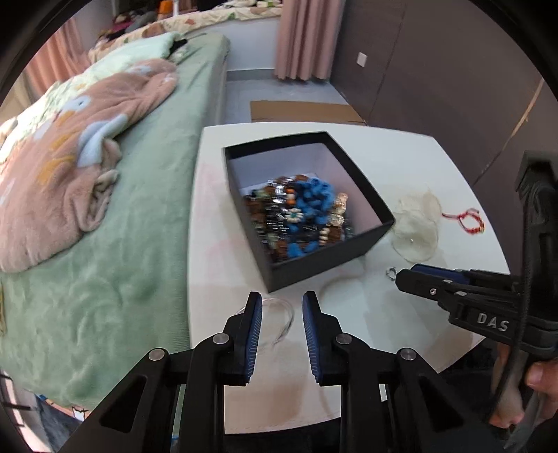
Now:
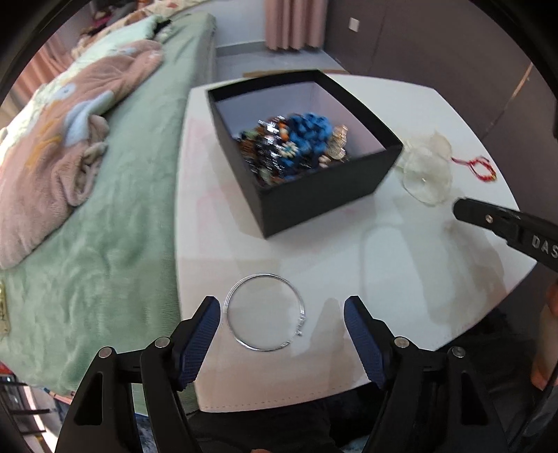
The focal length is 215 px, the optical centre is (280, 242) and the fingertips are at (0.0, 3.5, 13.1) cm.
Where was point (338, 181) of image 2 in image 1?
[335, 253]
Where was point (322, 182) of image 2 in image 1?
[321, 256]
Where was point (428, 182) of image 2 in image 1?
[416, 242]
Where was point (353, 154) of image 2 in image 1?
[350, 220]
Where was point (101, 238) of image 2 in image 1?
[113, 270]
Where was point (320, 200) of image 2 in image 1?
[318, 266]
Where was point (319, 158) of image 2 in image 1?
[321, 230]
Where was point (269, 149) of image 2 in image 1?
[276, 211]
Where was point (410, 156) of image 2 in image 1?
[401, 218]
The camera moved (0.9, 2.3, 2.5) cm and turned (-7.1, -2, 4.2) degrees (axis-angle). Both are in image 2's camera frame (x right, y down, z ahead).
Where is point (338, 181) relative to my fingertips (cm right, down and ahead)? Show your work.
In image 1: (335, 253)
Lens distortion: too large to triangulate
Depth ≈ 12.1 cm
Right of the camera ≈ 3.4 cm
Down from the camera ≈ -3.6 cm
From the fingertips = (right, down, depth) − fingertips = (3.4, -3.6, 12.1) − (0.0, 3.5, 13.1) = (3.4, -7.1, -1.0) cm
Between the fingers? no
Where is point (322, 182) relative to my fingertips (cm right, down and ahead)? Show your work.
In image 1: (321, 256)
Lens distortion: small
Without the rotation = (321, 256) rotated by (7.1, 2, -4.2) degrees = (329, 226)
Disparity in y = 226 − 182 = 44 px
Pixels from centre = 226 − 242 = -16 px
Depth = (focal length × move down − pixels from centre × move ahead) ÷ disparity = (215 × 2.3 − (-16) × 2.5) ÷ 44 = (494.5 − (-40)) ÷ 44 = 534.5 ÷ 44 = 12.1 cm
Right of the camera = (x − centre x) × depth ÷ focal length = (322 − 280) × 12.1 ÷ 215 = 2.4 cm
Down from the camera = (y − centre y) × depth ÷ focal length = (182 − 242) × 12.1 ÷ 215 = -3.4 cm
From the fingertips = (right, down, depth) − fingertips = (2.4, -3.4, 12.1) − (0.0, 3.5, 13.1) = (2.4, -6.9, -1.0) cm
Between the fingers? no
